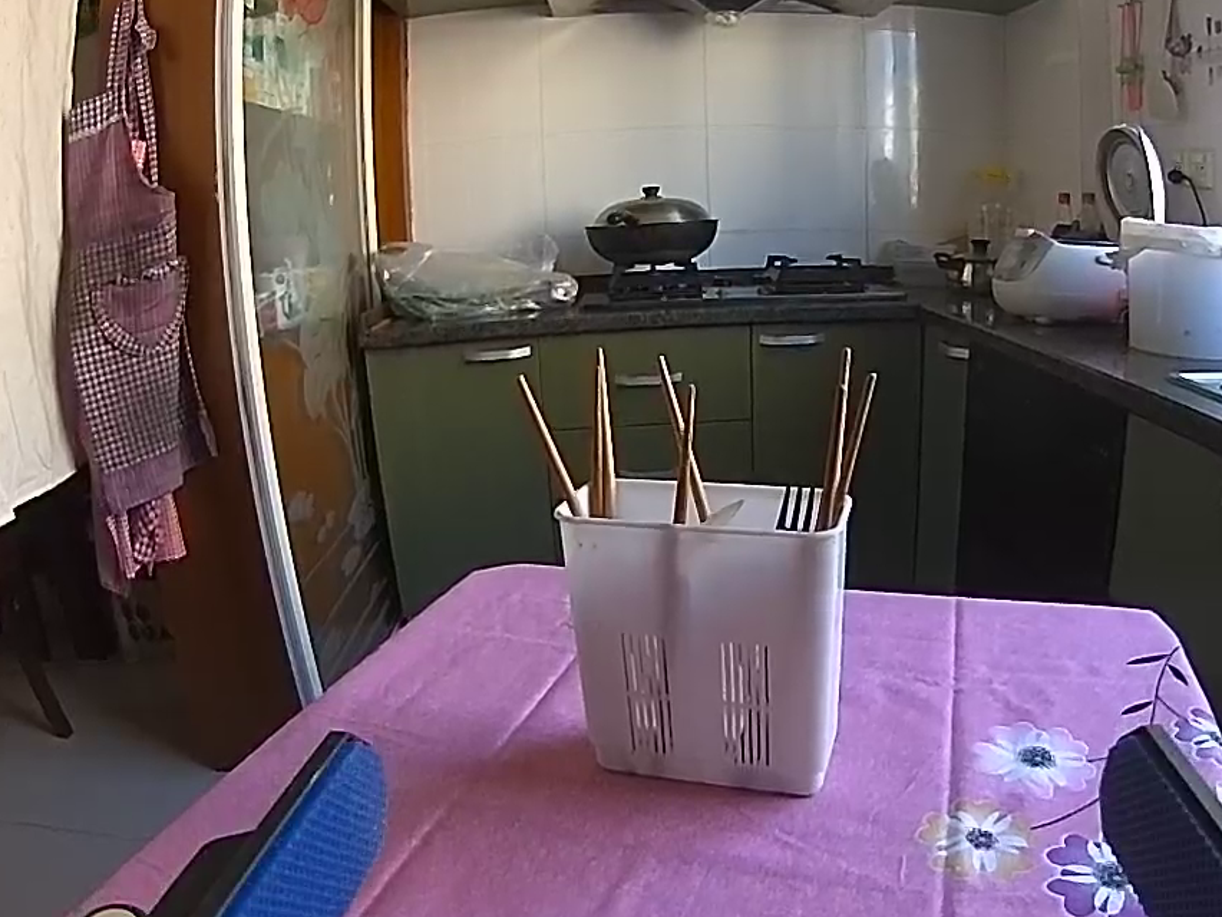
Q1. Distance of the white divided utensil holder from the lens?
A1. 17.2 in

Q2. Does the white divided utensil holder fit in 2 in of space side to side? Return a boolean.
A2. false

